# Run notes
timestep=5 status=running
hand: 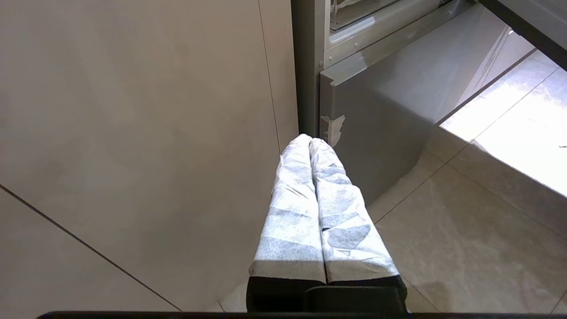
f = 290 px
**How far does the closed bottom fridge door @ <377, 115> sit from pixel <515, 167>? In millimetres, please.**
1064

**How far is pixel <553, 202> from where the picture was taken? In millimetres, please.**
1260

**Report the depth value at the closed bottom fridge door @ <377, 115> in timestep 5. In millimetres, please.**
806

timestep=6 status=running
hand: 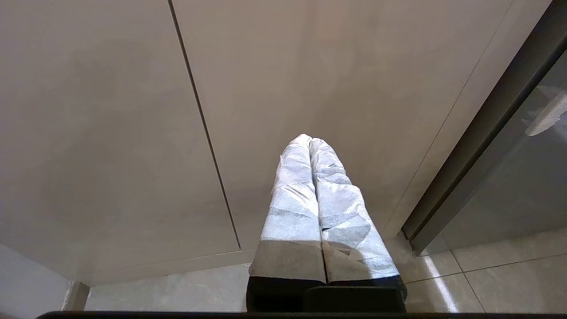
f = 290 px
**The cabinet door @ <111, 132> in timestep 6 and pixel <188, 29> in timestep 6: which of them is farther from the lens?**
cabinet door @ <111, 132> in timestep 6

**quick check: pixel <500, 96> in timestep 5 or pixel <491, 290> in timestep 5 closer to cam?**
pixel <491, 290> in timestep 5

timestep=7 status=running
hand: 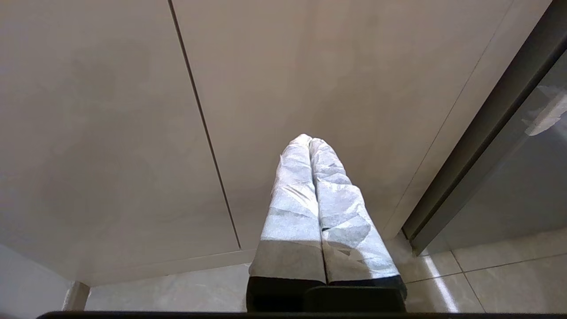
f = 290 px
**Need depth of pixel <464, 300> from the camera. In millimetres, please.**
904

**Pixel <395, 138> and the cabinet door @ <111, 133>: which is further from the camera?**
pixel <395, 138>

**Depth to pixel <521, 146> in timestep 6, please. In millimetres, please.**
544

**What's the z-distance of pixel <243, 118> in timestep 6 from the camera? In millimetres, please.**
488

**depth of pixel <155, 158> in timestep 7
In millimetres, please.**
521

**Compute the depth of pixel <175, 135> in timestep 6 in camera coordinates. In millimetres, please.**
487

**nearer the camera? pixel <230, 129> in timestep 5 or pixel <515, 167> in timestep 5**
pixel <230, 129> in timestep 5

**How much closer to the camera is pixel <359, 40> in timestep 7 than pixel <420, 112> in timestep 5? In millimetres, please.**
602

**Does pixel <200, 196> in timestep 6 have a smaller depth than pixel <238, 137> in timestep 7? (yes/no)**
No

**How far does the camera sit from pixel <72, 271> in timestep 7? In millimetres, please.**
809

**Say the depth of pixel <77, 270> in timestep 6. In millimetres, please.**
804

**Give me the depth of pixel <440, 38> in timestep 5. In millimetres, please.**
785

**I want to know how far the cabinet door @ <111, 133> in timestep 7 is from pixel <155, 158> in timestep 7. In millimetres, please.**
85

